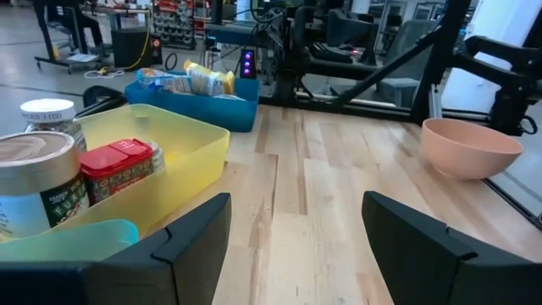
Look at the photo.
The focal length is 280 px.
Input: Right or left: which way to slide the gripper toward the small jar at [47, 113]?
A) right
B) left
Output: B
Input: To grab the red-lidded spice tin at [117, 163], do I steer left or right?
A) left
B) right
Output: A
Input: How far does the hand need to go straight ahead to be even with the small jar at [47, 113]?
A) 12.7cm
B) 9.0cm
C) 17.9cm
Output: C
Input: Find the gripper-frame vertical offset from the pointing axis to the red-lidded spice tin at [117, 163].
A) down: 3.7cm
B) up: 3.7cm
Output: A
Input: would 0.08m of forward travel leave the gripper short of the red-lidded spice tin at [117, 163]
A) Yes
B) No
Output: A
